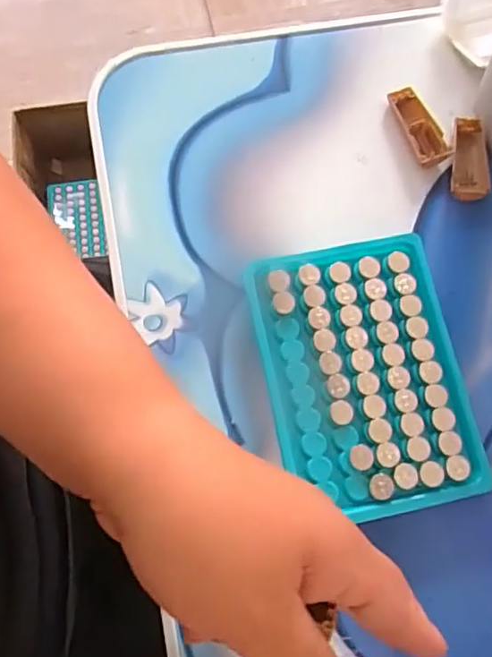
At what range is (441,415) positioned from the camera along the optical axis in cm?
28.0

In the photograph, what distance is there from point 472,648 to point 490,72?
12.00 inches

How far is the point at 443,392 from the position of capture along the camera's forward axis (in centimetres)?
28.3

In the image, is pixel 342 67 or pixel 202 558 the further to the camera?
pixel 342 67

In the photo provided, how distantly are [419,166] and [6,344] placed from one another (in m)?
0.25

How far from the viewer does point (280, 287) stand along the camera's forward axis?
294 millimetres

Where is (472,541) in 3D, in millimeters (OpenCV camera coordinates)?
(112, 105, 290)

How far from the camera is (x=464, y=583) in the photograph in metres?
0.29

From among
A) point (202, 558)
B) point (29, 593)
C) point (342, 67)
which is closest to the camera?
point (202, 558)

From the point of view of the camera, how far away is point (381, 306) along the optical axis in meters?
0.29

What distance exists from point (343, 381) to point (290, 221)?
0.331 feet

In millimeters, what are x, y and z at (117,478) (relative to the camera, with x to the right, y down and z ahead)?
(-39, 45, 179)

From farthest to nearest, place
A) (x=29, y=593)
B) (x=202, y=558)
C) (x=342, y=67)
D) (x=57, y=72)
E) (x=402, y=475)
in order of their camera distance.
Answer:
(x=57, y=72)
(x=342, y=67)
(x=29, y=593)
(x=402, y=475)
(x=202, y=558)

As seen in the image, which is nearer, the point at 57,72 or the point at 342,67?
the point at 342,67

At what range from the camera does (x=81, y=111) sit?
78.0 cm

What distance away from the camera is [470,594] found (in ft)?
0.94

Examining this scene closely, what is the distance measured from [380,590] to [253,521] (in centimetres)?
6.0

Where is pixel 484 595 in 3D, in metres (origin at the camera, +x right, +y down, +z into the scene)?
(0.116, 0.129, 0.285)

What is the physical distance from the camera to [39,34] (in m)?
0.98

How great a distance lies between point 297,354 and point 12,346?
0.463 feet

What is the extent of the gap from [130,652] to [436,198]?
0.970ft

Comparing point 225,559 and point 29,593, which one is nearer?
point 225,559

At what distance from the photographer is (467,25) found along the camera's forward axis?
0.35 m
